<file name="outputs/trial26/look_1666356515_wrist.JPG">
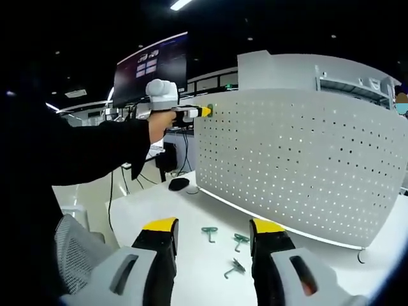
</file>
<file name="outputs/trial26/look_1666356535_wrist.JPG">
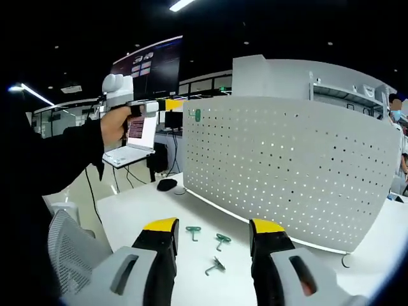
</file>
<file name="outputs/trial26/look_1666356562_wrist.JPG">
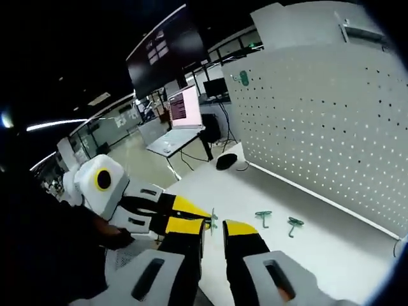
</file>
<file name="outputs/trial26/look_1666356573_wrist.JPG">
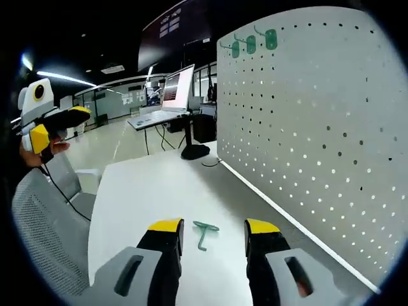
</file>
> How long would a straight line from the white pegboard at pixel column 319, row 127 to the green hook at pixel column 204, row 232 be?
Roughly 9.1 inches in a straight line.
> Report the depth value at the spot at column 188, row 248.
The spot at column 188, row 248 sits about 6.7 inches away.
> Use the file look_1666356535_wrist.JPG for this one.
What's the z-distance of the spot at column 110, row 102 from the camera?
I'd estimate 8.2 inches.
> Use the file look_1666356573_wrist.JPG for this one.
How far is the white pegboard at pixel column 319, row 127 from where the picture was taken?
That's 5.3 inches.
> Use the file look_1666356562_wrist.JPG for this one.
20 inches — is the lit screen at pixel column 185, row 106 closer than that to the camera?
nope
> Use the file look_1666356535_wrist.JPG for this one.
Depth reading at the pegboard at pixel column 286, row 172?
11.3 inches, roughly.
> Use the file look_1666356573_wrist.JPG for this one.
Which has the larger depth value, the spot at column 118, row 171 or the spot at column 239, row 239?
The spot at column 118, row 171 is the farther one.
